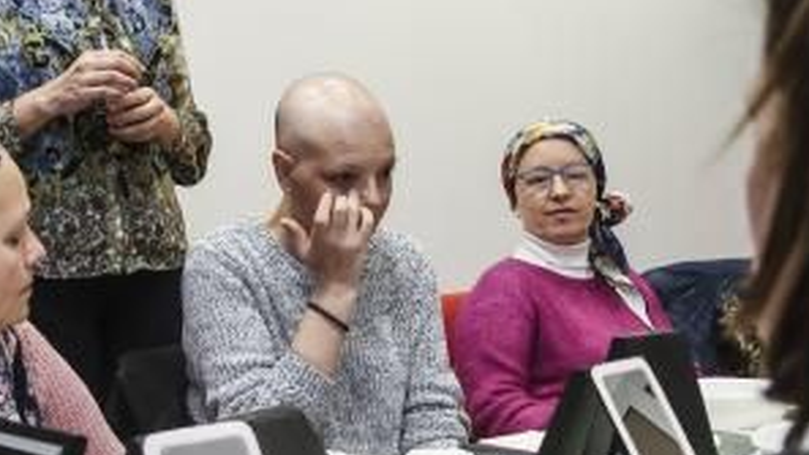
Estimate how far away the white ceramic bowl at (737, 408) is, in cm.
209.8
